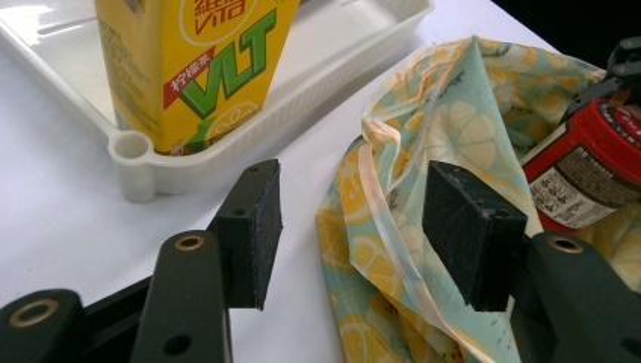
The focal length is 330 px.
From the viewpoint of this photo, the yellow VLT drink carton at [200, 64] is 12.4 cm away.
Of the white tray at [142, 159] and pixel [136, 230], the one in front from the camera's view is the white tray at [142, 159].
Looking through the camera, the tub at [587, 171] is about 19.9 cm away.
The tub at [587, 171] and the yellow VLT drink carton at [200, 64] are 22.5 cm apart.
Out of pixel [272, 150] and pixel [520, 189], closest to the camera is pixel [520, 189].
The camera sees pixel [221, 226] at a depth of 7.5 cm.
